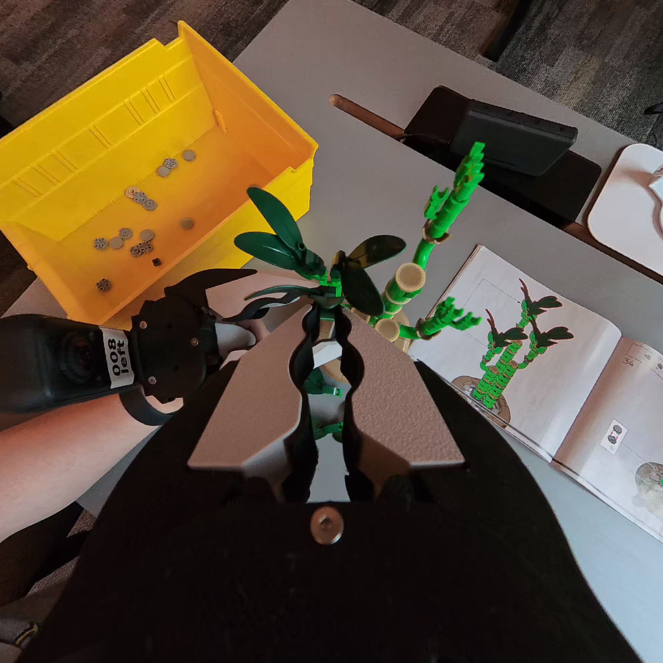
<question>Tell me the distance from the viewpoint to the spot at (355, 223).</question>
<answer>360 millimetres</answer>
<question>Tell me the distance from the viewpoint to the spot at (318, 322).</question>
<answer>133 millimetres</answer>
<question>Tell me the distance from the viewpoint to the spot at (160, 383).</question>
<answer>196 millimetres</answer>
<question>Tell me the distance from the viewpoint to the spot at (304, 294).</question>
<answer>164 millimetres</answer>
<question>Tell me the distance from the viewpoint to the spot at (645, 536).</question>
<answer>290 millimetres</answer>
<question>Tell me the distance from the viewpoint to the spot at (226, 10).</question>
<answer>1344 millimetres</answer>
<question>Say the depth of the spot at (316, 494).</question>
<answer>299 millimetres</answer>
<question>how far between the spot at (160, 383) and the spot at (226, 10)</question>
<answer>1996 millimetres</answer>
